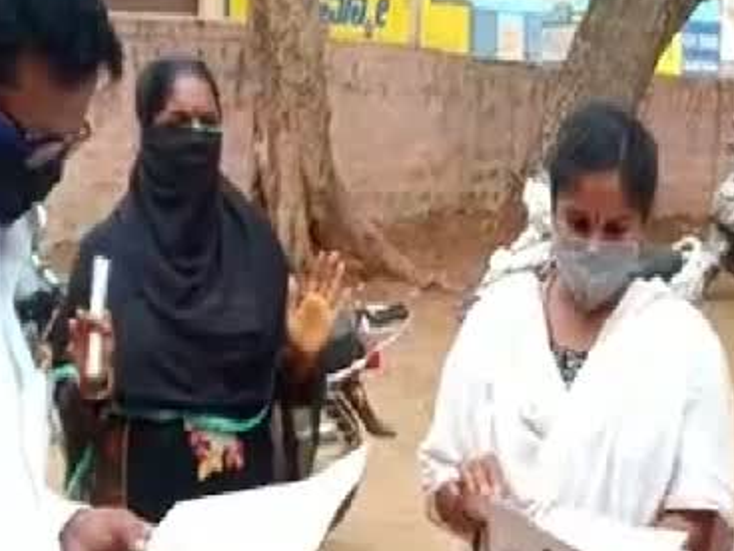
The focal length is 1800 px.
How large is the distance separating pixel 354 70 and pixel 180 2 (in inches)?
330

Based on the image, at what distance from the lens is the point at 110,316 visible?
323 centimetres

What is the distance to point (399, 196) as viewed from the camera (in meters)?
13.9

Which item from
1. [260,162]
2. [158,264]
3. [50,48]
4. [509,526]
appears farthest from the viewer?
[260,162]

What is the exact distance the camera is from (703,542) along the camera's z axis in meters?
2.80

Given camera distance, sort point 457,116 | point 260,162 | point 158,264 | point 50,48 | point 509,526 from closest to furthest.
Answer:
point 50,48 → point 509,526 → point 158,264 → point 260,162 → point 457,116

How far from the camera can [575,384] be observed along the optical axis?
2.83m

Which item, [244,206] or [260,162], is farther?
[260,162]

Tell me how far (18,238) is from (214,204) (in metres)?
1.47

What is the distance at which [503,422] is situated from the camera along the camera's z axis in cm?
286

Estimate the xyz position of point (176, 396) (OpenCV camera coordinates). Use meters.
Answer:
(-0.34, 0.22, 3.24)

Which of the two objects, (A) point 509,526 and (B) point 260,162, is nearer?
(A) point 509,526

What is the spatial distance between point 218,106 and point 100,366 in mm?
602

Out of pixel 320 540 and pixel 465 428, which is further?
pixel 465 428

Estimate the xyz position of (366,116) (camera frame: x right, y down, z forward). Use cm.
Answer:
(0, -119, 1357)

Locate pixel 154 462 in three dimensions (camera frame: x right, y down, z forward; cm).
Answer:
(-38, 34, 325)

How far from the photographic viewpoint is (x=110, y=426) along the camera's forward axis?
328 cm

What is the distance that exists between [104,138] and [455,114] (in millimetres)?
3505

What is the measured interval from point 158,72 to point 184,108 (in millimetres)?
133

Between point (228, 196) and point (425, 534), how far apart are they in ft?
10.6

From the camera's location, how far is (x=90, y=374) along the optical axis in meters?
3.06

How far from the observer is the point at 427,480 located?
2.92 metres

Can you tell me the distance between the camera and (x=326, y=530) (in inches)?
79.2
